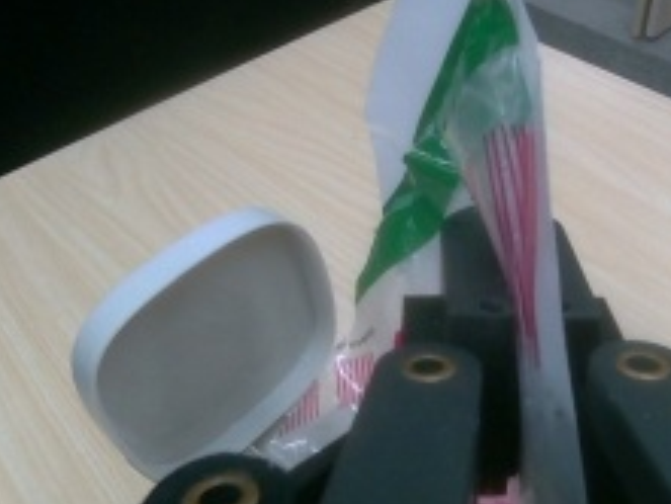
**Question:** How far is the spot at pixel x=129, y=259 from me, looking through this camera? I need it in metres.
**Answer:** About 0.430 m from the camera.

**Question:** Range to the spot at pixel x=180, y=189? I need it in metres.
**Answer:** The depth is 0.470 m.

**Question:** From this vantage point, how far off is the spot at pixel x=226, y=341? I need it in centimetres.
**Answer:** The camera is 19.7 cm from the spot at pixel x=226, y=341.

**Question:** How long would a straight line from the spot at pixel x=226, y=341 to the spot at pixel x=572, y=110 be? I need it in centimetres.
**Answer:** Roughly 37.9 cm.

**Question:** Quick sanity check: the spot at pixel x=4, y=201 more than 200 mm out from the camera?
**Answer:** Yes

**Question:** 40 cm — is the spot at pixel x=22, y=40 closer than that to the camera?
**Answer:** No

